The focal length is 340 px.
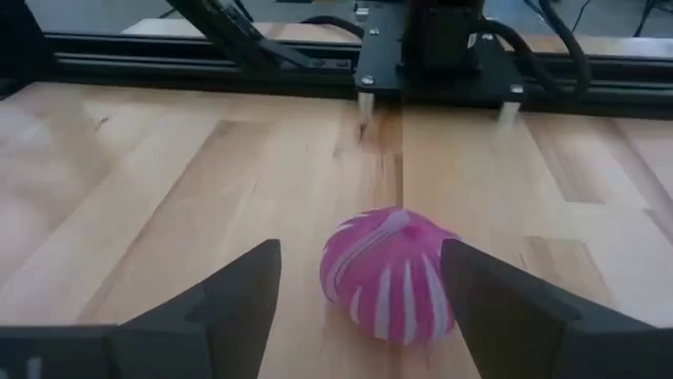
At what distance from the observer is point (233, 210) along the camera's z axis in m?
0.19

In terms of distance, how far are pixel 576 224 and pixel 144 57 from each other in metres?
0.36

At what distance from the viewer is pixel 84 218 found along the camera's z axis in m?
0.18

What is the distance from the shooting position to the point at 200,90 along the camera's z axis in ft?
0.96

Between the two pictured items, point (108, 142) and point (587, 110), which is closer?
point (108, 142)

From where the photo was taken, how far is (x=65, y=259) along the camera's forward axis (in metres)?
0.17

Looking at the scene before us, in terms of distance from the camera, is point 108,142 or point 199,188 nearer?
point 199,188

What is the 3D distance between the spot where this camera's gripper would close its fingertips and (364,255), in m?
0.02

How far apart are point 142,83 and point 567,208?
33.5 centimetres

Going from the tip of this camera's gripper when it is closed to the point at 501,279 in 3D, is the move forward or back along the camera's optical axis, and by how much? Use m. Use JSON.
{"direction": "back", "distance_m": 0.033}

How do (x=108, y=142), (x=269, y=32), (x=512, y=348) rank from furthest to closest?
(x=269, y=32), (x=108, y=142), (x=512, y=348)

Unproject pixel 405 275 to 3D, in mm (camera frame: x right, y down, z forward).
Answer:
(25, 29, 120)

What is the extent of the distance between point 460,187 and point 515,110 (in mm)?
88

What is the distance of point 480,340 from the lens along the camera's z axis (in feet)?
0.28

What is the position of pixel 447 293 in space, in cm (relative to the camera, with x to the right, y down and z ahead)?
(3.4, 3.0, 10.2)

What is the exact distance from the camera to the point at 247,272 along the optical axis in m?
0.08

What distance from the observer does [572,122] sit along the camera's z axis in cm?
25.2

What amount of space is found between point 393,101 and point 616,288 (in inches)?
7.39

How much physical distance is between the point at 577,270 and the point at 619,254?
2.7cm

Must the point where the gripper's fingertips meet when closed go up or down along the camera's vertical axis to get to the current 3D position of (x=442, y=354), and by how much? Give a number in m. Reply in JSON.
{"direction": "down", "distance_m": 0.044}

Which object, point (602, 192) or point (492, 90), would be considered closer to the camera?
point (602, 192)

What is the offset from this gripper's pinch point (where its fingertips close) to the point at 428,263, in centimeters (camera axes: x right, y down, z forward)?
(2.3, 0.7, 1.3)

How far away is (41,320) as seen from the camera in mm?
143

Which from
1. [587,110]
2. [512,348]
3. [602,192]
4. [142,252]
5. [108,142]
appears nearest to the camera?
[512,348]

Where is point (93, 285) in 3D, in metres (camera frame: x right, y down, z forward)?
(-0.110, 0.043, 0.154)

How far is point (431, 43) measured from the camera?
24.4 centimetres

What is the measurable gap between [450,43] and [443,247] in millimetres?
192
